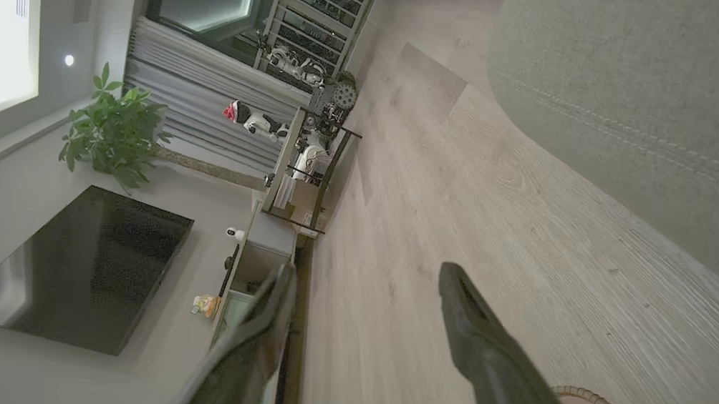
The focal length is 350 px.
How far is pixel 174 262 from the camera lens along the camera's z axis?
7.750 ft

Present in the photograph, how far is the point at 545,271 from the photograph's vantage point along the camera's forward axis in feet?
2.153

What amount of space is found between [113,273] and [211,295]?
21.88 inches

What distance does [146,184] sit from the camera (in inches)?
113.00

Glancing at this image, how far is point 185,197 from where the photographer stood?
2.923 metres

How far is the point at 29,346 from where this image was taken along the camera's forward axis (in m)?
1.642

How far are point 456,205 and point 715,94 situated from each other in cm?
86.1

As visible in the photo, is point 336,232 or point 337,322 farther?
point 336,232

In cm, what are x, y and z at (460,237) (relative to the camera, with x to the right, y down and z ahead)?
(27.1, 9.6, 95.5)

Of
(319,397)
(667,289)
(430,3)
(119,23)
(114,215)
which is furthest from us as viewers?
(119,23)

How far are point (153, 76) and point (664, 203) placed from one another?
4192 mm

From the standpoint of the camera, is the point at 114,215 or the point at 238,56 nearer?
the point at 114,215

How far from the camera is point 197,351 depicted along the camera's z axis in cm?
194.3

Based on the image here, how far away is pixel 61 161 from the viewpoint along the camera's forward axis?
9.183 ft

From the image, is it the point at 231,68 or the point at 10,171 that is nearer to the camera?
the point at 10,171

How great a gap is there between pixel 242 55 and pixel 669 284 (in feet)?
13.320

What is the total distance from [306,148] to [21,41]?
7.614 feet

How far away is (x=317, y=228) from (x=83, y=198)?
1572 mm

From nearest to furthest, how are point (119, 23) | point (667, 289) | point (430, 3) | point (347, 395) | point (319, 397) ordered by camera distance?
point (667, 289), point (347, 395), point (319, 397), point (430, 3), point (119, 23)

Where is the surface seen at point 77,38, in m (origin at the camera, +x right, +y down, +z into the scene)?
(-2.539, -1.480, 3.259)

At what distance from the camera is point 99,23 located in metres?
3.397

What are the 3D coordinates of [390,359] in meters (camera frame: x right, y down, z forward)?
(0.096, 0.479, 1.066)

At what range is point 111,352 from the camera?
1.695 m
